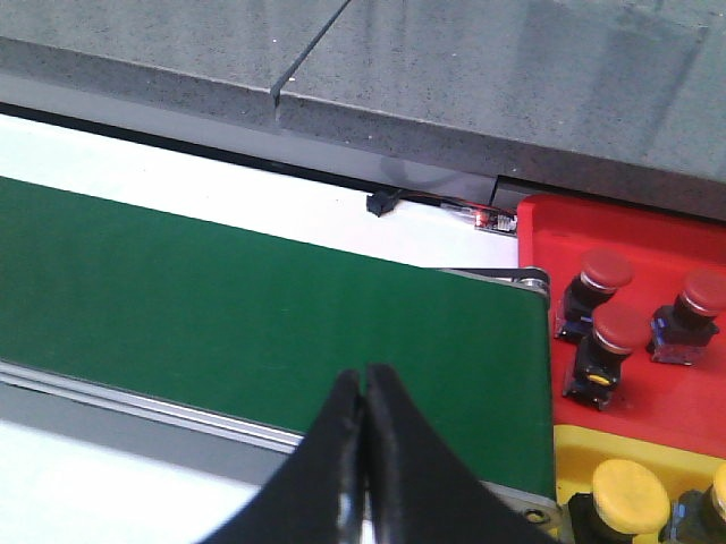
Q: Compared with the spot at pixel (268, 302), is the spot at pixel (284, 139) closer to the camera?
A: No
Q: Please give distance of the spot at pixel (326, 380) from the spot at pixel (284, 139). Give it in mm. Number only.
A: 318
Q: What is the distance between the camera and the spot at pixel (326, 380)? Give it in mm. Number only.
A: 327
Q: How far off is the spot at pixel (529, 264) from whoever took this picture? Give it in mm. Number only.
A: 475
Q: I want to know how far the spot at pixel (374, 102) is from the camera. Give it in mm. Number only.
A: 525
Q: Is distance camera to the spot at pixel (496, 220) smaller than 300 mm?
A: No
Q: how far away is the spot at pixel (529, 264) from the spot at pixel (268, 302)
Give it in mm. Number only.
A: 232
